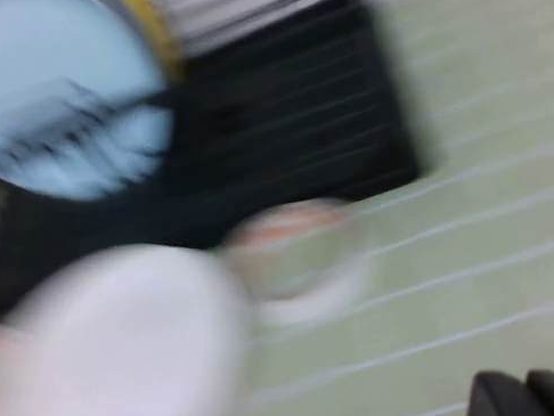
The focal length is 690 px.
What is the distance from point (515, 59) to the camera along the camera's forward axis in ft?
1.699

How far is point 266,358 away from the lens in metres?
0.406

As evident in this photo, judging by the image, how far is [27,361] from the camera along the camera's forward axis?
482 millimetres

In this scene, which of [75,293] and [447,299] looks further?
[75,293]

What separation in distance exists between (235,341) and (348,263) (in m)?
0.085

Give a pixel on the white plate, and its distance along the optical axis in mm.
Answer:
(119, 358), 451 mm

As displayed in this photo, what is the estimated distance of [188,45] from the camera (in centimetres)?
70.7

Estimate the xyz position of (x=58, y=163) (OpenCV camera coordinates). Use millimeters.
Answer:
(-178, -36, 560)

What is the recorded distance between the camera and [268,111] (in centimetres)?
55.5

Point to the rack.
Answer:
(279,141)

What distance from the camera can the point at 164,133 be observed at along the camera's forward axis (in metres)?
0.568

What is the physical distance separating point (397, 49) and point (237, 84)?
134mm

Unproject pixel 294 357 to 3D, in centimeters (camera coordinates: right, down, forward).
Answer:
(1.0, 8.7, 39.9)

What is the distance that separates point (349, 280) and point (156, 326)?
137 millimetres

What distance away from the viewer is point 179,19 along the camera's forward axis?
0.703 m

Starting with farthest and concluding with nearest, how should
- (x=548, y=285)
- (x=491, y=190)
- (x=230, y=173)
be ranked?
(x=230, y=173) > (x=491, y=190) > (x=548, y=285)

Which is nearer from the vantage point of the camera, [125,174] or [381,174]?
[381,174]

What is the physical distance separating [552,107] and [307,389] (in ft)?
0.811

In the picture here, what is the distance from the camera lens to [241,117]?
22.13 inches
